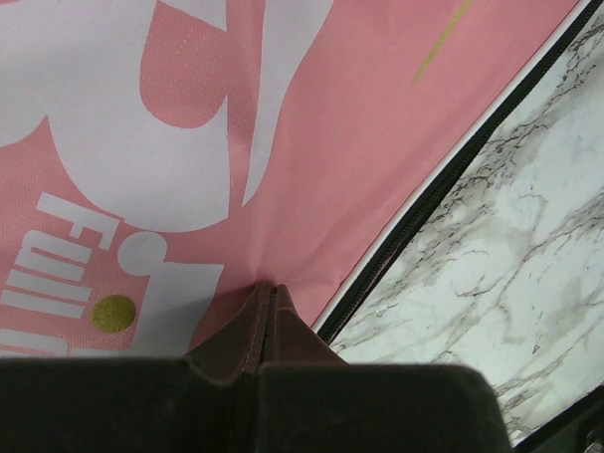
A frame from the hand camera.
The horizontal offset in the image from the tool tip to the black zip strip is 6.7 centimeters right.
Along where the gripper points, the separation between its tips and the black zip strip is 4.1 centimeters.
